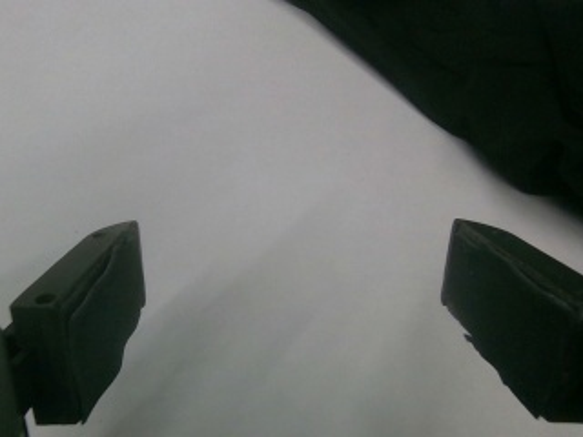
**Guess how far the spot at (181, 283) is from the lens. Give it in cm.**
13.3 cm.

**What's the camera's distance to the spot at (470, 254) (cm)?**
9.1 cm.

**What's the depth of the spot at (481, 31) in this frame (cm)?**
23.6 cm.

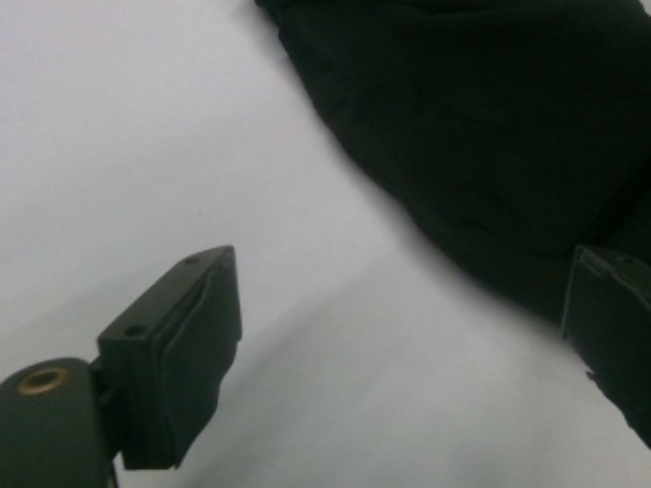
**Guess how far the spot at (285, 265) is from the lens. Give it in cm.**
14.6 cm.

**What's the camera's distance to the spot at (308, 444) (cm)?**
11.9 cm.

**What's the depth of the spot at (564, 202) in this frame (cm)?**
16.6 cm.

